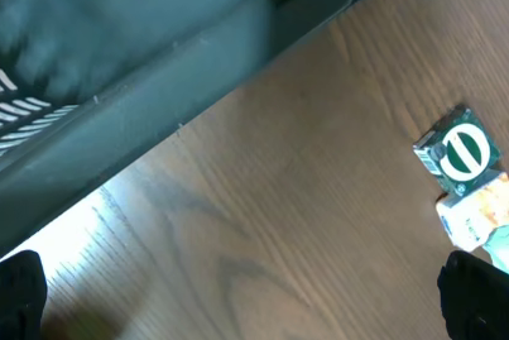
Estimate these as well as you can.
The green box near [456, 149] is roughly 2.6 inches across.
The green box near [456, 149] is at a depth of 15.7 inches.
